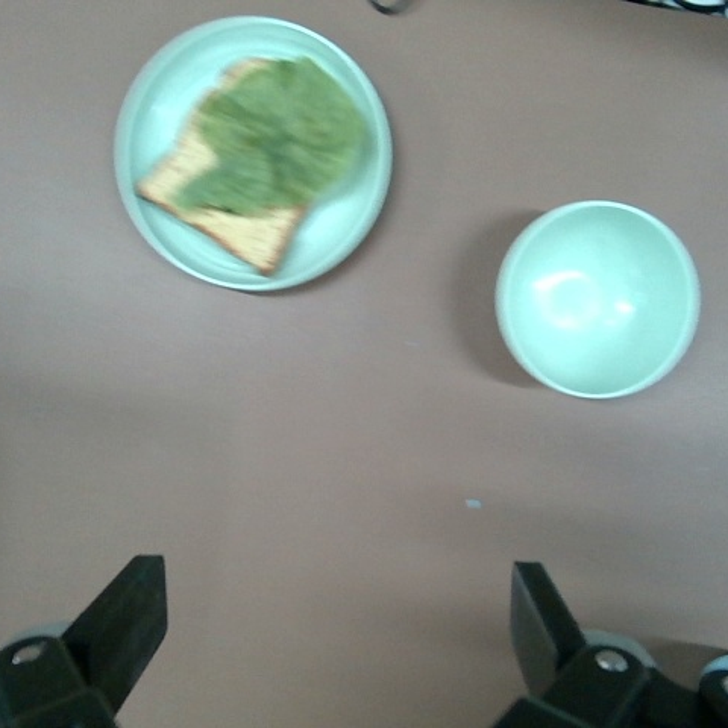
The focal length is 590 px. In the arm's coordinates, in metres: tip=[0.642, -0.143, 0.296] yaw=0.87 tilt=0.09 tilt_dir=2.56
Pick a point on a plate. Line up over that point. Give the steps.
Plate: pixel (170, 84)
Going straight down, the gripper lands at: (368, 449)
Offset right in the image ≈ -0.144 m
Offset up in the image ≈ 0.282 m
Image right, in the arm's axes = (cos(yaw), sin(yaw)) = (cos(0.87), sin(0.87)) = (0.645, 0.764)
Image up, in the arm's axes = (-sin(yaw), cos(yaw)) = (-0.764, 0.645)
Move = offset right * image right + offset up * image up = -0.144 * (0.645, 0.764) + 0.282 * (-0.764, 0.645) = (-0.308, 0.072) m
Target = tip + move = (0.642, -0.143) + (-0.308, 0.072) = (0.334, -0.071) m
Length of the move = sqrt((-0.308)^2 + 0.072^2) = 0.316 m
Lined up to begin with (within 0.02 m)? 0.316 >= 0.02, so no
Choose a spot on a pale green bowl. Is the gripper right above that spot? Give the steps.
Pale green bowl: pixel (599, 281)
Going straight down, the gripper lands at: (368, 449)
Offset right in the image ≈ 0.177 m
Offset up in the image ≈ 0.126 m
Image right, in the arm's axes = (cos(yaw), sin(yaw)) = (cos(0.87), sin(0.87)) = (0.645, 0.764)
Image up, in the arm's axes = (-sin(yaw), cos(yaw)) = (-0.764, 0.645)
Move = offset right * image right + offset up * image up = 0.177 * (0.645, 0.764) + 0.126 * (-0.764, 0.645) = (0.018, 0.216) m
Target = tip + move = (0.642, -0.143) + (0.018, 0.216) = (0.660, 0.073) m
Length of the move = sqrt(0.018^2 + 0.216^2) = 0.217 m
Lined up (within 0.02 m)? 0.217 >= 0.02, so no
